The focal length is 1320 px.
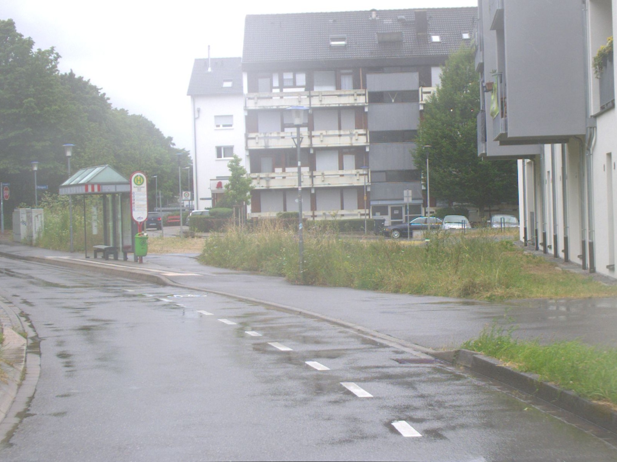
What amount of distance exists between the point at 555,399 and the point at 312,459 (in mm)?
2972

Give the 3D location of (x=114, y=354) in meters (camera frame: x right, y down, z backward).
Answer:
(-6.21, 3.93, -42.24)

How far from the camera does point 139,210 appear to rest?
142 feet

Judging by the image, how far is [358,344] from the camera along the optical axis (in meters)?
15.4

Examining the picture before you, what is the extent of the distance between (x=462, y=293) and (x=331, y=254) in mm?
7754

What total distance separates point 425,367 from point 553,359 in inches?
90.1

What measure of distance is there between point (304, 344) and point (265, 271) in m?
20.9

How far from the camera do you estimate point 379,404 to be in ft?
34.8

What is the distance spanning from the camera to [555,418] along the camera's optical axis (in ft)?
35.4

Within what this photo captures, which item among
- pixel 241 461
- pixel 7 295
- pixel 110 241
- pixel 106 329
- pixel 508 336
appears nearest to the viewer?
pixel 241 461

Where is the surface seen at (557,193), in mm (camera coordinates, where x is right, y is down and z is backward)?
(7901, -1175, -42006)

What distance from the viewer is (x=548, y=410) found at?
34.1ft

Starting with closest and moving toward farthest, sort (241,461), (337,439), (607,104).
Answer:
(241,461) → (337,439) → (607,104)

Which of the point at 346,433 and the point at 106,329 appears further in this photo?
the point at 106,329

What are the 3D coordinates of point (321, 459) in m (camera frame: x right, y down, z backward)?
(0.08, 1.42, -8.24)

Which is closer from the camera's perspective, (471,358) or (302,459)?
(302,459)

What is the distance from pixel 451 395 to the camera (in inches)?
438

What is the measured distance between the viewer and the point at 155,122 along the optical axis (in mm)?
53292

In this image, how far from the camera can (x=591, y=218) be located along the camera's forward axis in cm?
3299

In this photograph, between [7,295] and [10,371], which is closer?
[10,371]

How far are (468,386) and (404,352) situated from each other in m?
2.80

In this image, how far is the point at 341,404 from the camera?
35.1 ft

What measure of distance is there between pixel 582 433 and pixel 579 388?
1.15ft
